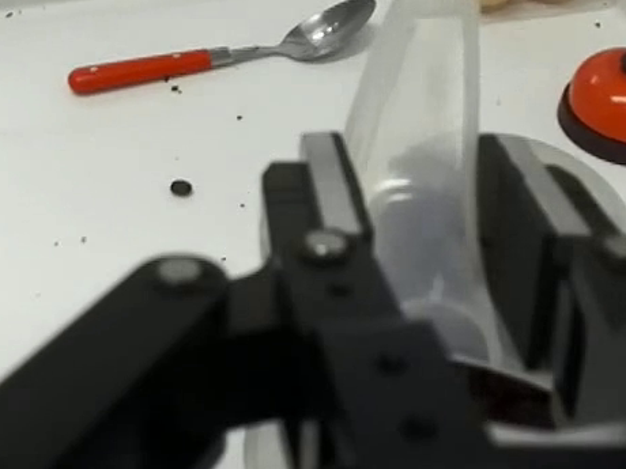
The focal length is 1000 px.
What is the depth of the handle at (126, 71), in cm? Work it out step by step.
Actual size ~ 8.7 cm
Opposite edges: (68, 83), (211, 55)
Size in pixels = sqrt((211 - 68)**2 + (83 - 55)**2) = 146 px
Depth = focal length * actual size / size in pixels = 1000 * 8.7 / 146 = 59.6 cm
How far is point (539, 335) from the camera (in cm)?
13.6
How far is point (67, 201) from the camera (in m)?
0.535
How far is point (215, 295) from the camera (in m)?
0.118
